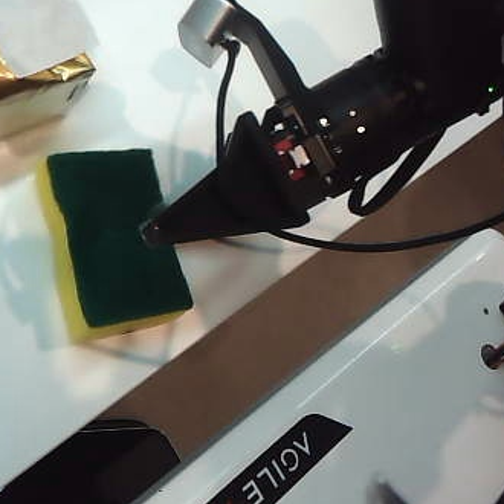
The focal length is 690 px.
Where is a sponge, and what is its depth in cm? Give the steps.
Location: (119, 286)
Edge pixels: (90, 151), (133, 329)
Size in pixels = √((133 − 90)² + (329 − 151)²) = 183 px
True size ≈ 10.7 cm
Distance from the camera = focal length × true size / size in pixels = 690 × 10.7 / 183 = 40.3 cm
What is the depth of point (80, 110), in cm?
44.4
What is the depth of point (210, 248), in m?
0.457
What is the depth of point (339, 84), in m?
0.363
